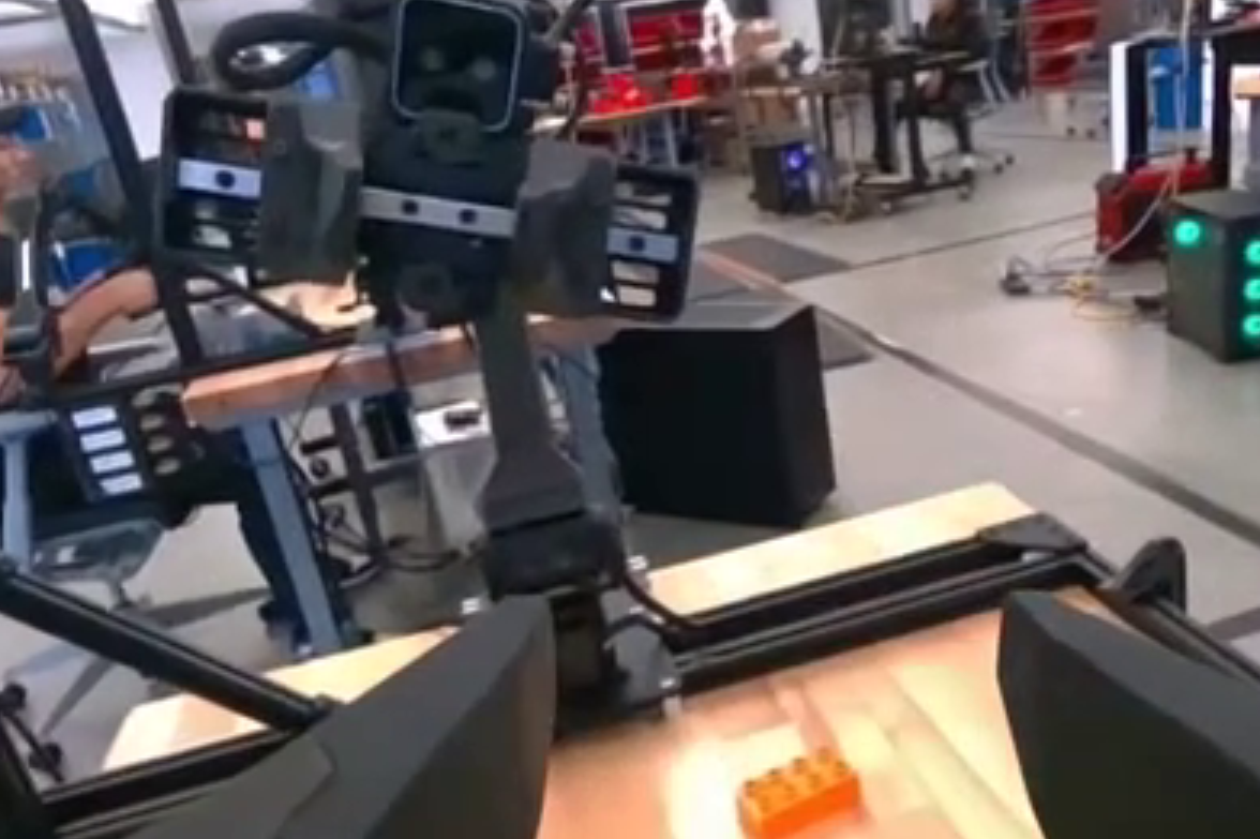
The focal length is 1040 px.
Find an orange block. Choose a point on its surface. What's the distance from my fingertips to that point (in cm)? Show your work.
Where the fingertips would meet: at (794, 639), depth ≈ 10.9 cm
Orange block: at (808, 792), depth ≈ 56.7 cm
Ahead = object depth - fingertip depth = 56.7 - 10.9 = 45.8 cm
Right of the fingertips ≈ 5.2 cm
Down from the fingertips ≈ 16.2 cm
Straight-line distance = √(ahead² + right² + down²) = √(45.8² + 5.2² + 16.2²) = 48.9 cm
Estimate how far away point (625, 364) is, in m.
2.721
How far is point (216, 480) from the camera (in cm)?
183.4
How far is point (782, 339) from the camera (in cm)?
255.4
